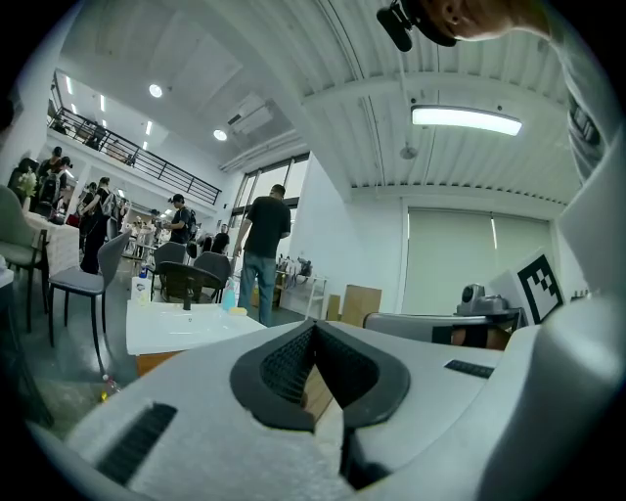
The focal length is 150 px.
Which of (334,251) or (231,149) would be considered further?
(231,149)

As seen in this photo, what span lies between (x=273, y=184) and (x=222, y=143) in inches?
113.07

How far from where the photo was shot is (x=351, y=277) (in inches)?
100.31

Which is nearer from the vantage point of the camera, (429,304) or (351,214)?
(429,304)

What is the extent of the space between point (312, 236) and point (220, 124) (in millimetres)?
5035

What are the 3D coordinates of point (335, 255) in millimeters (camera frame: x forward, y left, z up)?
(2761, -436, -137)

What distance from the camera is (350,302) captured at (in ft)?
7.888

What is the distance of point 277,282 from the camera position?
2.828 meters

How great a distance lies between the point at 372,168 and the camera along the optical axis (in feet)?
7.187

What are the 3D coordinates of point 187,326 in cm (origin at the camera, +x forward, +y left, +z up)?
(55.0, 62.5, -38.8)

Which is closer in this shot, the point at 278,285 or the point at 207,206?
the point at 278,285

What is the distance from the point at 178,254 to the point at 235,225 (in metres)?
3.904

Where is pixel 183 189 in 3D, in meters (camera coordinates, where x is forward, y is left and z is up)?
(4.219, 4.824, 2.214)

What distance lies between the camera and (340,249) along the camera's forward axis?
275.2 centimetres

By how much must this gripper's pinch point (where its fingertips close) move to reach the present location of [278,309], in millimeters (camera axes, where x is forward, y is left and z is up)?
(2458, 649, -1077)

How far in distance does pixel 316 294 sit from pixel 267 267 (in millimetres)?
1175

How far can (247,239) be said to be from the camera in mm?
1543

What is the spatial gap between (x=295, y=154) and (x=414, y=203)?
3882mm

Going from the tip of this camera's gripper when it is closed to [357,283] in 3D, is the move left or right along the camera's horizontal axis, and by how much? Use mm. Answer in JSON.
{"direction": "right", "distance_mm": 771}

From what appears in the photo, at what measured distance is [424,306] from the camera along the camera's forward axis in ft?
6.638

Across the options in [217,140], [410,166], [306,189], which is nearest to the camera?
[410,166]

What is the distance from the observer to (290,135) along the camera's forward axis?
381.2cm

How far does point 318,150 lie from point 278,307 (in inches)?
107.51

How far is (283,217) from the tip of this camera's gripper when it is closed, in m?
1.659

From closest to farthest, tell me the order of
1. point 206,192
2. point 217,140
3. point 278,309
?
point 278,309, point 217,140, point 206,192

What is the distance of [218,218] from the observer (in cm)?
522.3

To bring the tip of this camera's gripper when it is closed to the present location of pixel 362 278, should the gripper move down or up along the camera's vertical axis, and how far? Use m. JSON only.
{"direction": "down", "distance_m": 0.466}
